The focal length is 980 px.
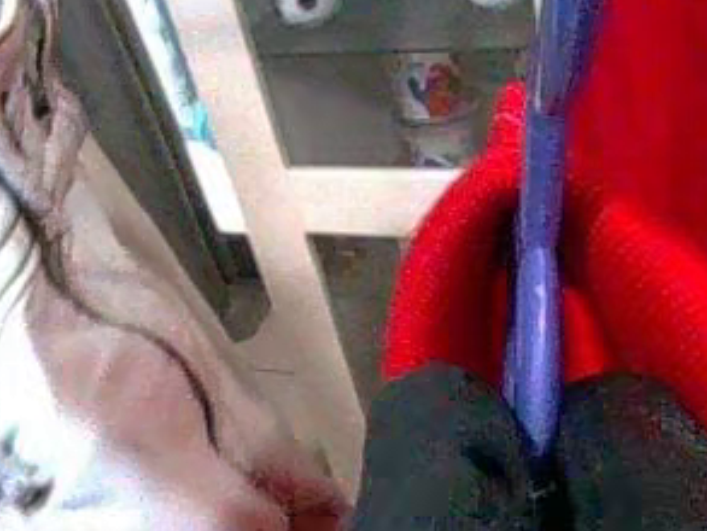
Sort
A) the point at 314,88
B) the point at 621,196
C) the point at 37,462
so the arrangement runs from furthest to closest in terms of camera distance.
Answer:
the point at 314,88, the point at 37,462, the point at 621,196

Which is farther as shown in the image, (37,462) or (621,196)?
(37,462)

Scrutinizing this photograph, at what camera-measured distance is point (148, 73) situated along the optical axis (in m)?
1.259

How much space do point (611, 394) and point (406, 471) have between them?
2.2 cm

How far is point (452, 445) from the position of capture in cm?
7.5

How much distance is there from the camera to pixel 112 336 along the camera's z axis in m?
0.241

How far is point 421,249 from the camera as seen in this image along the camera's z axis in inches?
4.27

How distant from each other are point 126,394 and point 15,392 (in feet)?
0.100

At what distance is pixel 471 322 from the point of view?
4.14 inches

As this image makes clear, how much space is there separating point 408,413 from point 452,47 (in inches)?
31.09

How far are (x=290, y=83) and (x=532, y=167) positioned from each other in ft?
2.535

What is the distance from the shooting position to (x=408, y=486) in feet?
0.230

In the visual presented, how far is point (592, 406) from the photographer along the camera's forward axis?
0.083 meters

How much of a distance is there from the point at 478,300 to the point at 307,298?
2.766ft

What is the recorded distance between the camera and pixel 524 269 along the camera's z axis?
9.4 centimetres

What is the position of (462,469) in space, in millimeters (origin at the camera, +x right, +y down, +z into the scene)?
(8, 15, 71)

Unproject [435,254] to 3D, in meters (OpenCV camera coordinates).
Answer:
(0.009, -0.001, 0.106)

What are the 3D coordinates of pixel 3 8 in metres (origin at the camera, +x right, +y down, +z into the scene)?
(-0.085, -0.062, 0.250)

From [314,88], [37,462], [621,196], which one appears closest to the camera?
[621,196]

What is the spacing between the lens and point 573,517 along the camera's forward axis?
7.3 centimetres

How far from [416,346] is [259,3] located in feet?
2.442

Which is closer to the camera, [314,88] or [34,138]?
[34,138]
